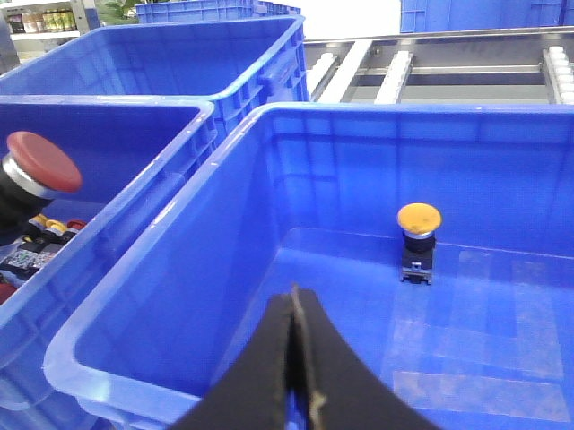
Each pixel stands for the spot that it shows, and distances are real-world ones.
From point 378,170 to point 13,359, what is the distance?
1.122 feet

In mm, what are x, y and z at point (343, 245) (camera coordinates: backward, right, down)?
(-504, 67, 46)

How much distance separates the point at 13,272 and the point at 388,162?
1.515ft

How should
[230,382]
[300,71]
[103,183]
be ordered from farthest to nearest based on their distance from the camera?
[300,71]
[103,183]
[230,382]

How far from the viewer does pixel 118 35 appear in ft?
2.77

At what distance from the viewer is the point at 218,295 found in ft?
1.28

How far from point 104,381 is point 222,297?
0.18m

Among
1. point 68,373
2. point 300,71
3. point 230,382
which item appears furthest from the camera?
point 300,71

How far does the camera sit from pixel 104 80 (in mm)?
859

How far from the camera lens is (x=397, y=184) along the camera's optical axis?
0.45 m

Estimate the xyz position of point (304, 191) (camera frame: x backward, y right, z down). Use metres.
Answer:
(-0.501, 0.023, -0.015)

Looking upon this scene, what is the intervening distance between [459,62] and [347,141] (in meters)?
0.71

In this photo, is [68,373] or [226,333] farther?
[226,333]

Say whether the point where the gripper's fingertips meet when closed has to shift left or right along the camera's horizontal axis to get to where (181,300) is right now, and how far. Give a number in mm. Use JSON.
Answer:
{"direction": "left", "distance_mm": 81}

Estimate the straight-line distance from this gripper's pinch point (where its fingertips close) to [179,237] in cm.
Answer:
22.7

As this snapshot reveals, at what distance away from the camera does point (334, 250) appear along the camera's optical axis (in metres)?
0.50

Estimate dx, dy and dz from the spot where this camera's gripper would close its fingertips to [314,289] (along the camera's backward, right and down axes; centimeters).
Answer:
(-34.4, 2.8, 5.7)

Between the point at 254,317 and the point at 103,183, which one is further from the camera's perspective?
the point at 103,183

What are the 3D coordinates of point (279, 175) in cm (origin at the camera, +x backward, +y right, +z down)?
(-48.8, -0.6, -3.3)

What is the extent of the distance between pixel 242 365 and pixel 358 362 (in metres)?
0.02

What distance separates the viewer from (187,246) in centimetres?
33.9

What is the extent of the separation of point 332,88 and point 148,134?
423 mm

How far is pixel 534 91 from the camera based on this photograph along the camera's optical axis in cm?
92.6

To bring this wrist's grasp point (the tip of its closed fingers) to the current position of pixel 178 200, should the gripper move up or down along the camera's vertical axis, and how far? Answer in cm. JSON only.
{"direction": "up", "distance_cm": 3.6}

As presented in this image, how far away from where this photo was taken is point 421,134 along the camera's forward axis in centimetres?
41.2

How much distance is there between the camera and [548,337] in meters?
0.38

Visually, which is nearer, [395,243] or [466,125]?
[466,125]
